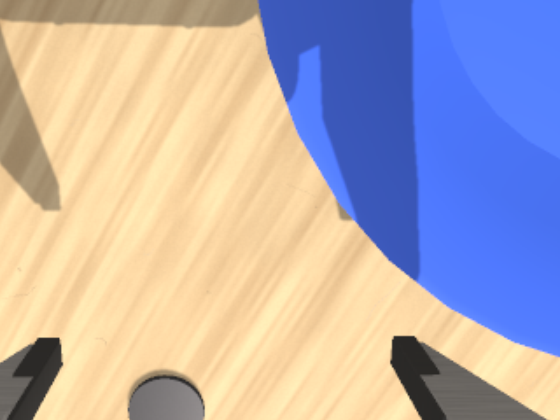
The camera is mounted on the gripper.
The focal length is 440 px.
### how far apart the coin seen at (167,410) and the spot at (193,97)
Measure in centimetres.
About 10.3 centimetres.

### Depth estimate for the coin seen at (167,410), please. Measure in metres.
About 0.150 metres.

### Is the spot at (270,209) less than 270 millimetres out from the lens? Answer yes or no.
Yes.

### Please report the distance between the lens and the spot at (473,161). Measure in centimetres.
About 12.9 centimetres.

